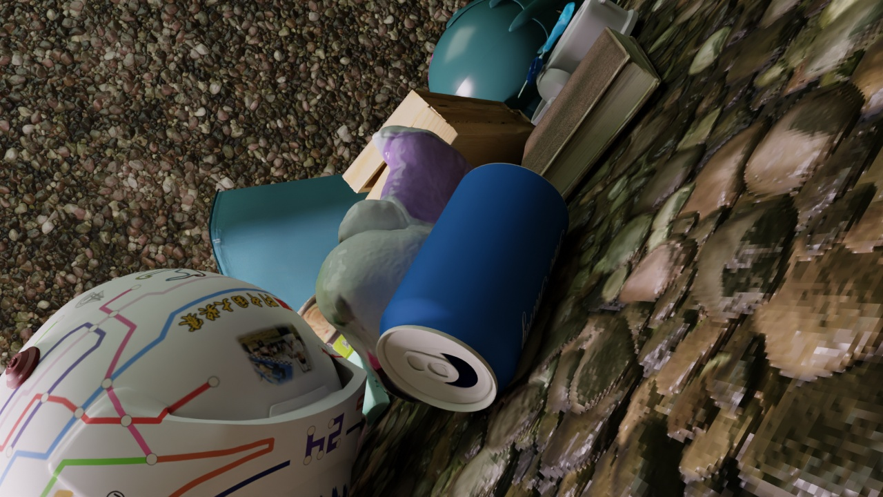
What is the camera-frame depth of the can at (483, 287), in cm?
38.1
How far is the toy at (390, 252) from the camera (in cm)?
48.0
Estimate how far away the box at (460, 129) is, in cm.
72.4
